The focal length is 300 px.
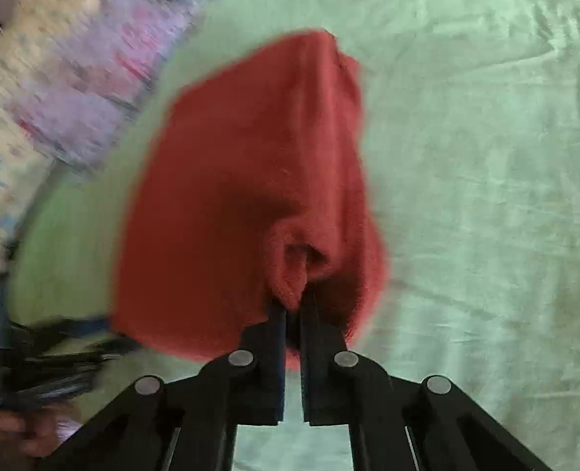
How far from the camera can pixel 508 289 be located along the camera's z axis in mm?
128

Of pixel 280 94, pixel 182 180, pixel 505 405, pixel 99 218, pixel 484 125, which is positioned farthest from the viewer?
pixel 99 218

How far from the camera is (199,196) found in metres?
0.215

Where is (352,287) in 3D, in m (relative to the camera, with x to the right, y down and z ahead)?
(0.030, 0.025, 0.142)

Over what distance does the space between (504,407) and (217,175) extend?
0.231m

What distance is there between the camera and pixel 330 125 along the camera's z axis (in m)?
0.164

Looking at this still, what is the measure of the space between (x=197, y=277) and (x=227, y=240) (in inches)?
1.38

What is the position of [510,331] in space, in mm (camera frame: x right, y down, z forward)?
(114, 51, 119)

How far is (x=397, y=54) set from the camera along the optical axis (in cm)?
21.1

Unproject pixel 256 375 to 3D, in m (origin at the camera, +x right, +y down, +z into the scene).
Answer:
(-0.009, 0.039, 0.077)

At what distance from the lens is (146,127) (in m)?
0.389

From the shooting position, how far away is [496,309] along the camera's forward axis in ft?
0.418

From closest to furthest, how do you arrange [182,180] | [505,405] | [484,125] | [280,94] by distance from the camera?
[505,405]
[484,125]
[280,94]
[182,180]

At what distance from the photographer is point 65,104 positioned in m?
0.389

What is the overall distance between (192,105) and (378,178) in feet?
0.705

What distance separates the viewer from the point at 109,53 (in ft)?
1.279

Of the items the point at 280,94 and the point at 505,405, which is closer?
the point at 505,405

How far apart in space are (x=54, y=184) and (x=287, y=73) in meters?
0.540

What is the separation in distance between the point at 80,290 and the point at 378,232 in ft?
1.137

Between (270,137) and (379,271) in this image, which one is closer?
(379,271)

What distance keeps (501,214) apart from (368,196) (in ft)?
0.279

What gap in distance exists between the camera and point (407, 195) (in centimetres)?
17.4

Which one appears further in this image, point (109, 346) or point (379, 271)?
point (109, 346)
